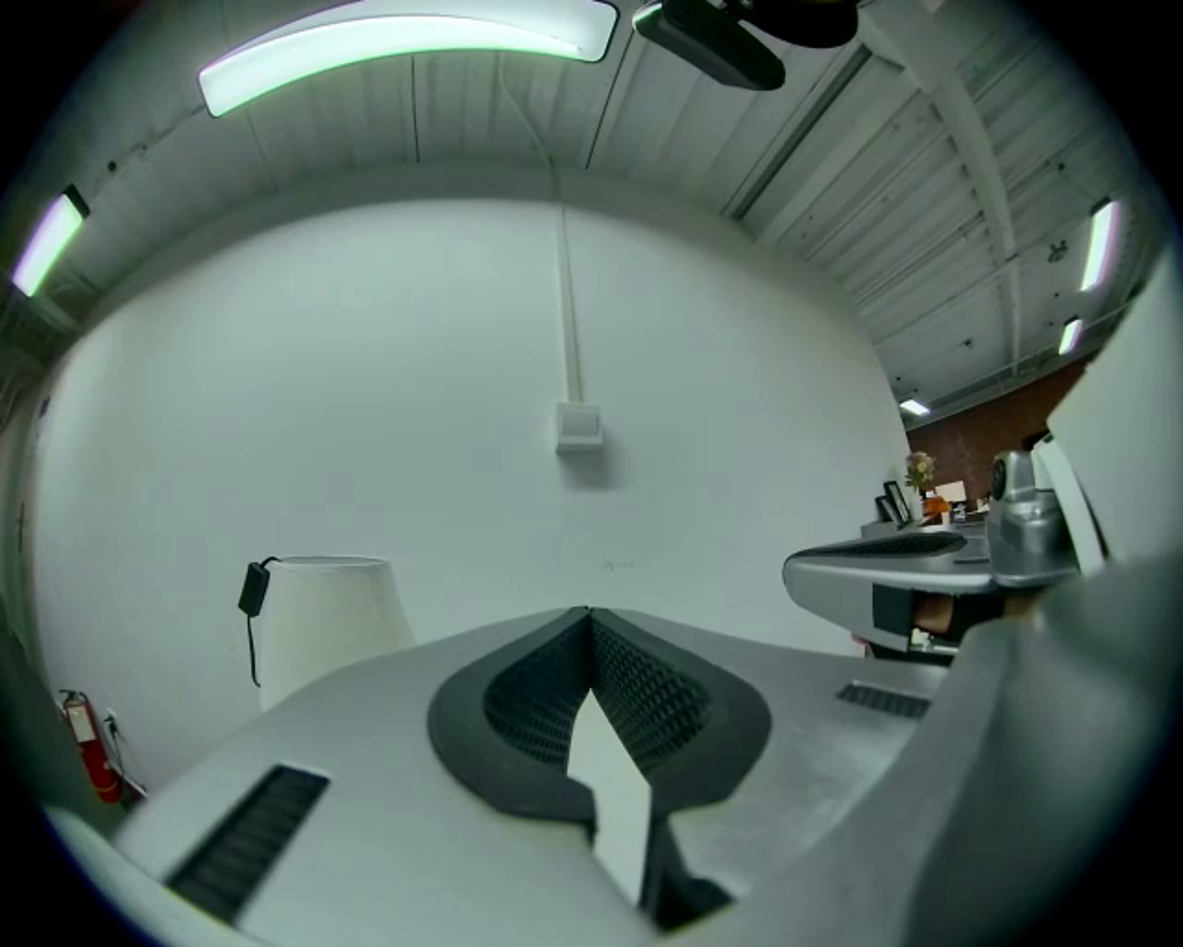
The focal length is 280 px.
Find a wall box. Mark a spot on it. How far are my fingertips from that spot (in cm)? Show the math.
Where the fingertips would meet: pixel (611, 601), depth ≈ 11.0 cm
Wall box: pixel (579, 428), depth ≈ 49.7 cm
Forward = object depth - fingertip depth = 49.7 - 11.0 = 38.7 cm
Right of the fingertips ≈ -3.1 cm
Down from the fingertips ≈ -13.5 cm
Distance = √(forward² + right² + down²) = √(38.7² + (-3.1)² + (-13.5)²) = 41.1 cm
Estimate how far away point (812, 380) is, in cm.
82.1
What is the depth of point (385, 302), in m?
0.489
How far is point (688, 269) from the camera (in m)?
0.763
